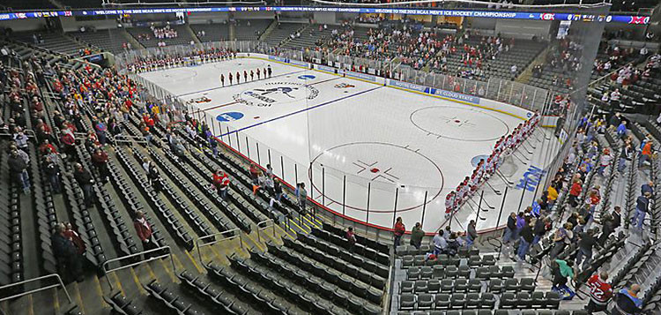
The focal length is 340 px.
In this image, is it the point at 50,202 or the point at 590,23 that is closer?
the point at 50,202

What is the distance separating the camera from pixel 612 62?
21719mm

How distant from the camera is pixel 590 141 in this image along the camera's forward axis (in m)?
14.9

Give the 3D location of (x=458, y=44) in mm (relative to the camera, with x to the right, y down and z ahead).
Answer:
(7049, -6201, 18562)

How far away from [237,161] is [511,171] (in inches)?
428

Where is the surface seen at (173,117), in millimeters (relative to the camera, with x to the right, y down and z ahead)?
(-8735, -2202, 18750)

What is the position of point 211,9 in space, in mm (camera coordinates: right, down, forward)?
(-15659, -19415, 44281)

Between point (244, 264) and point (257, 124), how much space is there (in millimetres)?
13604

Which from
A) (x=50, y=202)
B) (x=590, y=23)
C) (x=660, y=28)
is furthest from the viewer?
(x=660, y=28)

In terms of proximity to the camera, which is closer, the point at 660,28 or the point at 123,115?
the point at 123,115

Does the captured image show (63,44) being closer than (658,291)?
No

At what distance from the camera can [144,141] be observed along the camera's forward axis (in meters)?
14.6

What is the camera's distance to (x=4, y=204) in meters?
7.42

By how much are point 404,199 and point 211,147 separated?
912 cm

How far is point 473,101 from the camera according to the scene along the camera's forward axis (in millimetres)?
23922

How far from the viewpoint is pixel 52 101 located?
1658 cm

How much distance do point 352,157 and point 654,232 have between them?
998 centimetres

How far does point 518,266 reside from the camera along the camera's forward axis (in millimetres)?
8211

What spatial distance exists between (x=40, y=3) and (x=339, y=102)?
3068 centimetres

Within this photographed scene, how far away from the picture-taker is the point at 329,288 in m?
6.60

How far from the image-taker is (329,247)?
8.16 m

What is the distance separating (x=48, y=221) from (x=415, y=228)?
8338 millimetres

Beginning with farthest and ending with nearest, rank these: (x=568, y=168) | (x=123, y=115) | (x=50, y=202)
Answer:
(x=123, y=115)
(x=568, y=168)
(x=50, y=202)
